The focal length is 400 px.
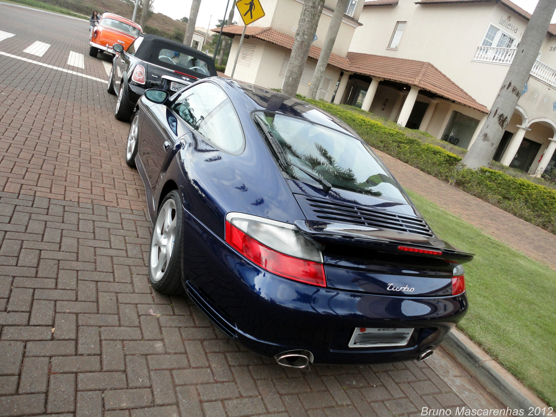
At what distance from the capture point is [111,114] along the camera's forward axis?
805cm

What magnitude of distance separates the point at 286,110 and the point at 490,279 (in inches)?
141

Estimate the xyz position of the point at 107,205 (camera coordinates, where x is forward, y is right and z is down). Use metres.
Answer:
(4.08, -1.74, -0.03)

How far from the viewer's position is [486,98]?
23109 mm

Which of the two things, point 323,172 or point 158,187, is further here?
point 158,187

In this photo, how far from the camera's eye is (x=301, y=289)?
2.04 m

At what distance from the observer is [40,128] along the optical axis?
5.76 meters

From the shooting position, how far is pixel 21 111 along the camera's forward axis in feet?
20.5

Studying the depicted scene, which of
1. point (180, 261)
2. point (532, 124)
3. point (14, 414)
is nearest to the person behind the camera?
point (14, 414)

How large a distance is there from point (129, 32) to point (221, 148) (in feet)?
57.0

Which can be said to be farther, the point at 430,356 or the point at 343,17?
the point at 343,17

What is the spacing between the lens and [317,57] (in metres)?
25.9

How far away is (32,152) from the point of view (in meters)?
4.81

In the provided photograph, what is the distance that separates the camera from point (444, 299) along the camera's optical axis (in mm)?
2453

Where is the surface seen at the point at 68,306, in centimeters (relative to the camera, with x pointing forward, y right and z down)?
(256, -134, 63)

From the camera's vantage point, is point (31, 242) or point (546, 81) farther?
point (546, 81)

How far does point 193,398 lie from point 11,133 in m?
4.70

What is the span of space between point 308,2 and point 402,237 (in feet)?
29.7

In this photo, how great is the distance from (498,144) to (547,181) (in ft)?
19.4

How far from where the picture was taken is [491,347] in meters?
3.42

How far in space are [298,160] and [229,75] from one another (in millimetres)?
28213

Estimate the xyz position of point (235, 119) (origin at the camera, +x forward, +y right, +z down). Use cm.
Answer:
(303, -32, -68)

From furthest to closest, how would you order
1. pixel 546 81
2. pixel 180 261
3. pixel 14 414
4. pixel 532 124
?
pixel 532 124 > pixel 546 81 > pixel 180 261 > pixel 14 414
